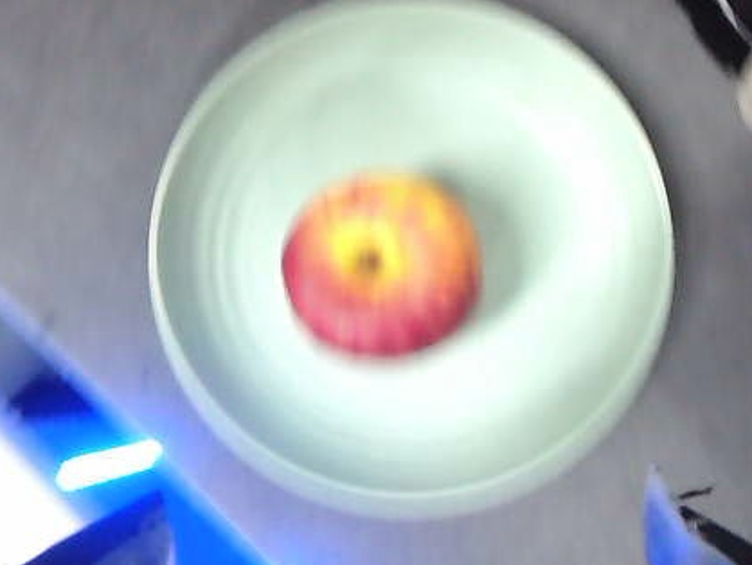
**Question:** Is the apple to the left of the parallel jaws? Return a boolean.
**Answer:** True

**Question:** Can you tell me whether moving the gripper 300 mm forward would bring its fingertips beyond the green plate located at (454, 89)? Return a boolean.
**Answer:** True

**Question:** Assuming the green plate located at (454, 89) stays put, should the apple be carried down or up in the picture to reach it?
**Answer:** Up.

**Question:** is the green plate located at (454, 89) left of the gripper? Return a boolean.
**Answer:** False

